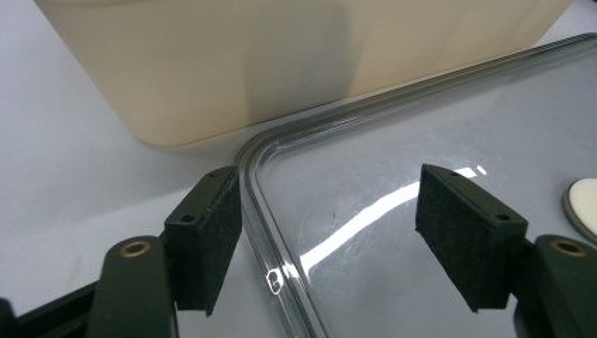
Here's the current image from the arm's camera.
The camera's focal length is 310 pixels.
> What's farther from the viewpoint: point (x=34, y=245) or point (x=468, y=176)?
Point (x=468, y=176), by depth.
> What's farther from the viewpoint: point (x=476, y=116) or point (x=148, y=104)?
Point (x=476, y=116), by depth.
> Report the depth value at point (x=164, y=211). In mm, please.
That's 132mm.
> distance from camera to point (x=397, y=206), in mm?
Point (x=397, y=206) sits about 139mm away.
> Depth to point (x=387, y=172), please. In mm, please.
Point (x=387, y=172) sits about 149mm away.
